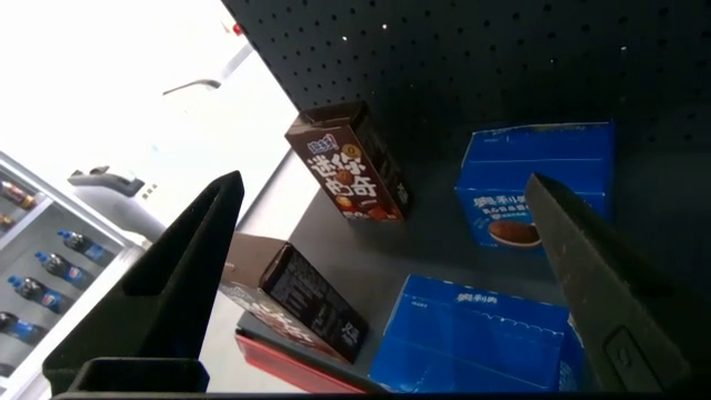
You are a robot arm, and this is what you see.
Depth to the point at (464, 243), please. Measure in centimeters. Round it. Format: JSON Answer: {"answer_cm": 38}
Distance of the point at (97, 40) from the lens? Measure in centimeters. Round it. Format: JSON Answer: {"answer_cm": 184}
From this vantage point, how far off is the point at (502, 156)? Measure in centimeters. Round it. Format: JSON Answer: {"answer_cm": 31}
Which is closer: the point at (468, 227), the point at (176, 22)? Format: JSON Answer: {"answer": "point at (468, 227)"}
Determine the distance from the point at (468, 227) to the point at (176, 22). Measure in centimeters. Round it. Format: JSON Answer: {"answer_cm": 243}
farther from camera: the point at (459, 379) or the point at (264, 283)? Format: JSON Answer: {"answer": "point at (264, 283)"}
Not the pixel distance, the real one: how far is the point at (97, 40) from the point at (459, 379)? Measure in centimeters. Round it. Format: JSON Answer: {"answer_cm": 236}
